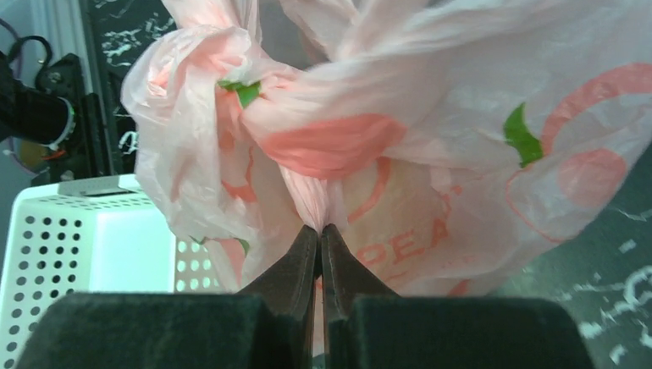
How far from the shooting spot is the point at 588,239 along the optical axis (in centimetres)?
24.9

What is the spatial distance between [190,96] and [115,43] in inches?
16.96

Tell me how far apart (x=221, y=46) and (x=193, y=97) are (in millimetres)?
22

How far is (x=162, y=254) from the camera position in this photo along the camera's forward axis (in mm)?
378

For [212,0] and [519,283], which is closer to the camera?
[212,0]

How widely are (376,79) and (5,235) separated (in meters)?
0.58

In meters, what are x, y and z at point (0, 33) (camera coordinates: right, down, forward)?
(-0.513, -0.238, 0.570)

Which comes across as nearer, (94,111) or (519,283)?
(519,283)

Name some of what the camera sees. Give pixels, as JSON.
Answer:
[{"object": "bag", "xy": [439, 138]}]

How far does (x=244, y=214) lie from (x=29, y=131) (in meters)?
0.42

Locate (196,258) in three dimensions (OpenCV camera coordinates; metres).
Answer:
(-0.105, 0.060, 0.295)

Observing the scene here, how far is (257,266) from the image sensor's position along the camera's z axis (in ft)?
0.47

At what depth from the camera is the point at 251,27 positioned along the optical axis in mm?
136

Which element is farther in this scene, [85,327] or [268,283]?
[268,283]

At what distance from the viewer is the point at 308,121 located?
12.2 centimetres

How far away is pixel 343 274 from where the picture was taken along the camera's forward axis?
0.09 metres

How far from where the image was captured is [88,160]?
437 millimetres

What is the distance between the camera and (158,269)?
0.38m
